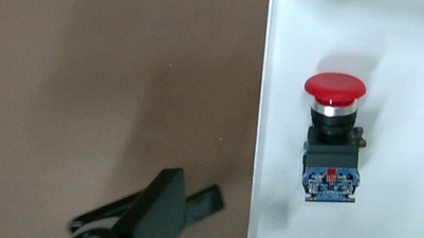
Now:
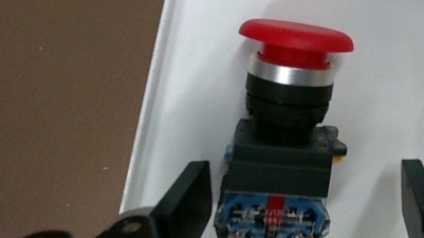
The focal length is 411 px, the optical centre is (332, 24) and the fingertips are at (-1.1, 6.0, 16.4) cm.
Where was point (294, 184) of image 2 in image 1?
[339, 162]
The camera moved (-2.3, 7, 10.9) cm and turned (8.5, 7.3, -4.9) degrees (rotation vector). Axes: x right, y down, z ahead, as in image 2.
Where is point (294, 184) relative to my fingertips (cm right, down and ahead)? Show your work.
Same point in image 1: (339, 162)
Lens distortion: small
With the camera's turn undone = (339, 162) rotated by (-8.5, -7.3, 4.9) degrees = (270, 233)
Parallax in y = 233 − 184 = 49 px
Pixels from centre = 233 − 24 = 209 px
Depth = (focal length × move down − pixels from centre × move ahead) ÷ parallax = (411 × 7 − 209 × 10.9) ÷ 49 = (2877 − 2278.1) ÷ 49 = 598.9 ÷ 49 = 12.2 cm
Right of the camera = (x − centre x) × depth ÷ focal length = (294 − 332) × 12.2 ÷ 411 = -1.1 cm
Down from the camera = (y − centre y) × depth ÷ focal length = (184 − 24) × 12.2 ÷ 411 = 4.7 cm
From the fingertips = (right, down, depth) − fingertips = (-1.1, 4.7, 12.2) − (-1.1, 6.0, 16.4) = (0.0, -1.3, -4.2) cm
Between the fingers? maybe
